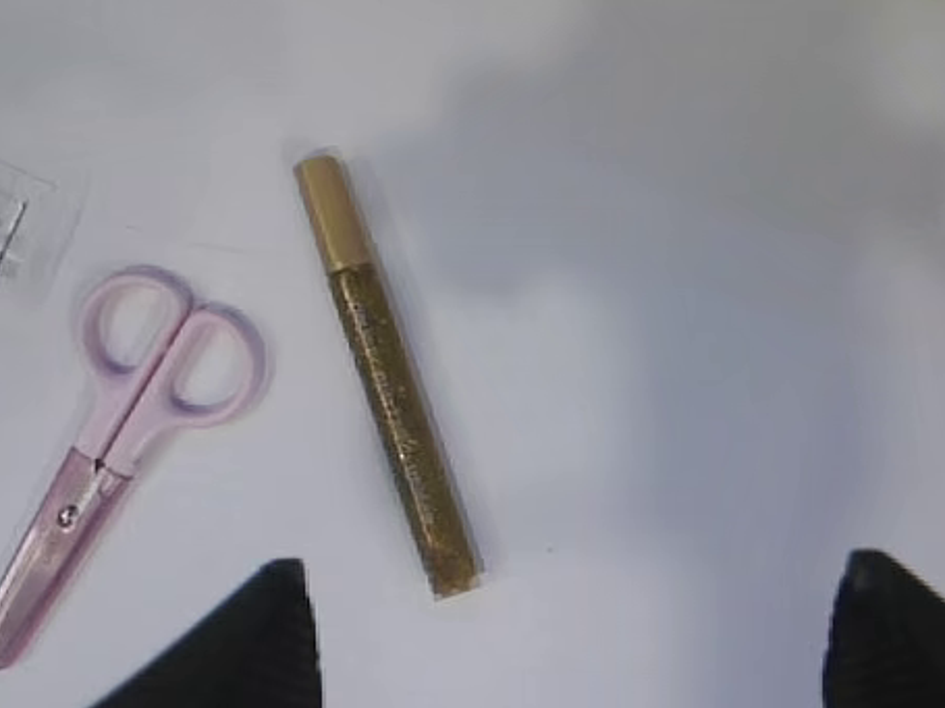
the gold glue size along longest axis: 13 cm
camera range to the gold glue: 29 cm
